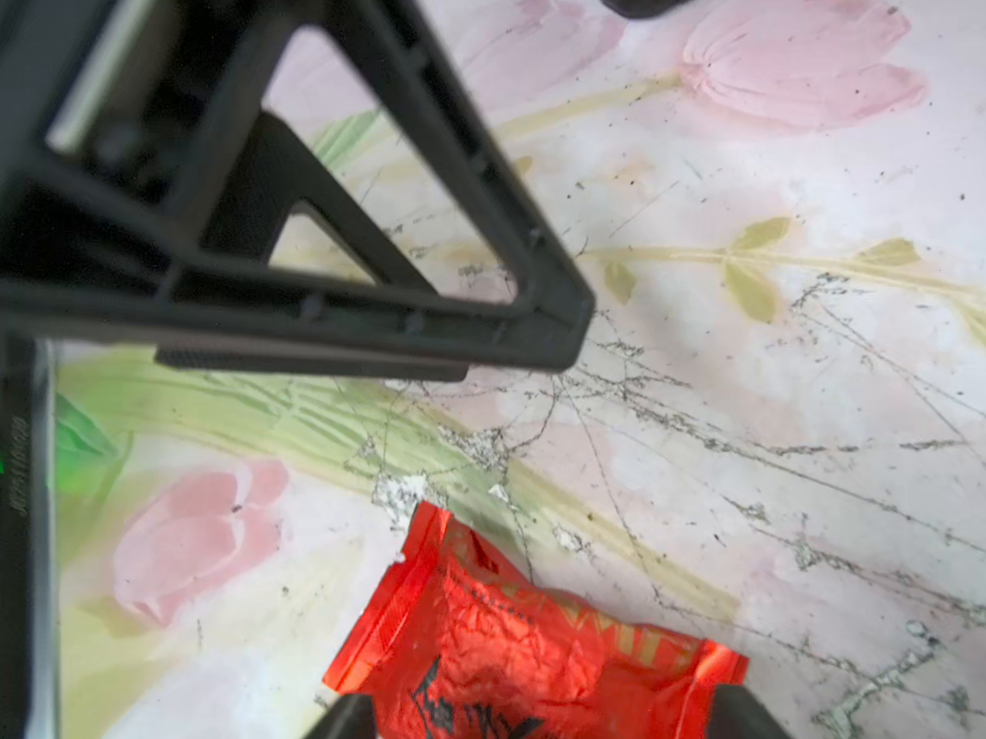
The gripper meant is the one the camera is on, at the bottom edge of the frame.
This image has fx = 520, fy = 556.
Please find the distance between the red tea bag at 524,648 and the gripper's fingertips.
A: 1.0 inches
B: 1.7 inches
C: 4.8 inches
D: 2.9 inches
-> A
